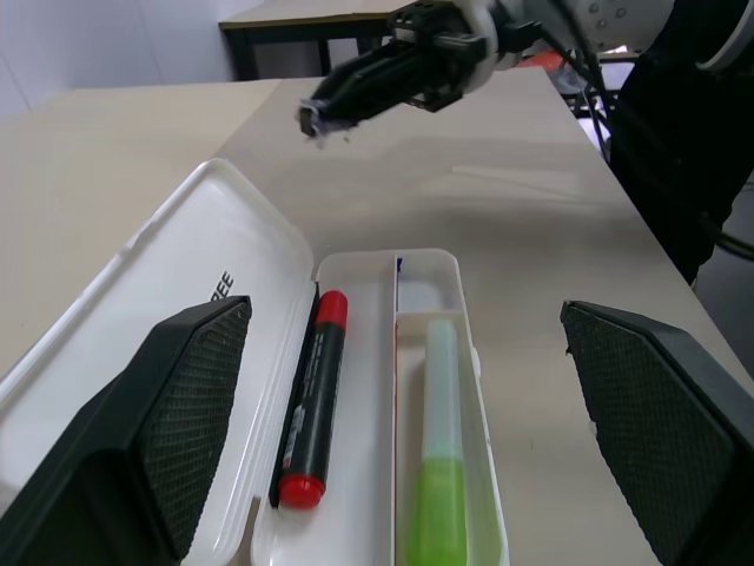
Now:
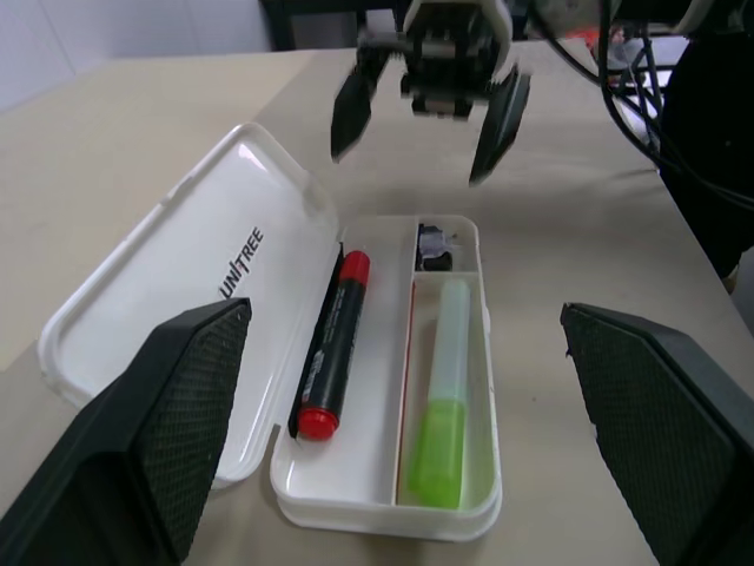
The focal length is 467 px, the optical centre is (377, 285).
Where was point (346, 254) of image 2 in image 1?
[323, 294]
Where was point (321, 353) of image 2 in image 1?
[301, 408]
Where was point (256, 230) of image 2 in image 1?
[226, 274]
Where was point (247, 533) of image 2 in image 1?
out of view
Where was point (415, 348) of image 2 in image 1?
[402, 396]
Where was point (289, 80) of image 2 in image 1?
[254, 111]
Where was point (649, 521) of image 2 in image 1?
on the gripper
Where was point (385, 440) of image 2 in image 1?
[377, 505]
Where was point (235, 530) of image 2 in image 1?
out of view
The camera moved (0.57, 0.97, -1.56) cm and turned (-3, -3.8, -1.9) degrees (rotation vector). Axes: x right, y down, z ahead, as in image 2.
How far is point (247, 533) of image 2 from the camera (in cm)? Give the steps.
In image 1: out of view, so can't triangulate
Estimated depth ≈ 17.1 cm
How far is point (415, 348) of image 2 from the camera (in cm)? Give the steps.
In image 1: (402, 396)
Lens distortion: small
Without the rotation = (402, 396) rotated by (3, 3.8, 1.9) degrees = (429, 372)
Disparity in y = 372 − 348 = 24 px
Pixels from centre = 372 − 285 = 87 px
Depth = (focal length × move down − pixels from centre × move ahead) / disparity = (467 × 0.97 − 87 × (-1.56)) / 24 = (452.99 − (-135.72)) / 24 = 588.71 / 24 = 24.5 cm
